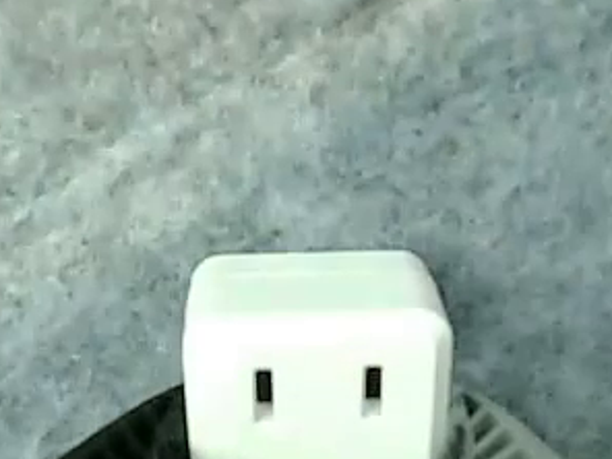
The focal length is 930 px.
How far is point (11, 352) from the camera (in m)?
0.131
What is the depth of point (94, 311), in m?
0.128
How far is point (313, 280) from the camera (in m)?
0.113
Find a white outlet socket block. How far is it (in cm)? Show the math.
Location: (317, 331)
Edge pixels: (191, 453), (441, 453)
Apparent size = 441 − 191 = 250 px
Actual size ≈ 3.0 cm
Distance from the camera = focal length × actual size / apparent size = 930 × 3.0 / 250 = 11.2 cm
